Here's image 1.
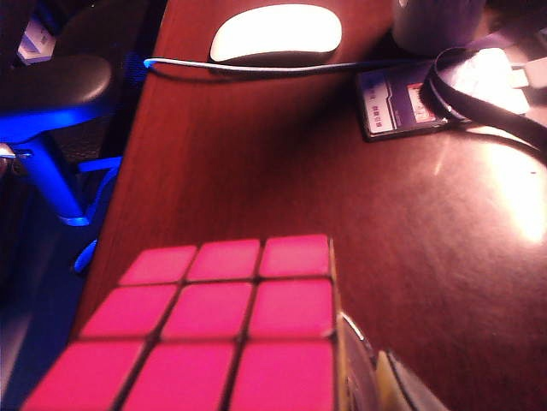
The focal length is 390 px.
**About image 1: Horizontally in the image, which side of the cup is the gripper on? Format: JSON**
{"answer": "left"}

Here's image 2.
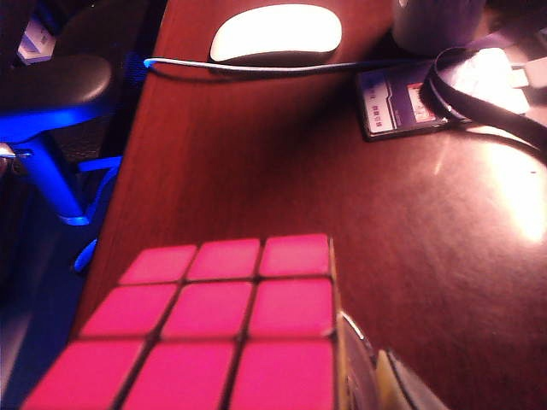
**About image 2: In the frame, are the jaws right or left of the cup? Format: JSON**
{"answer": "left"}

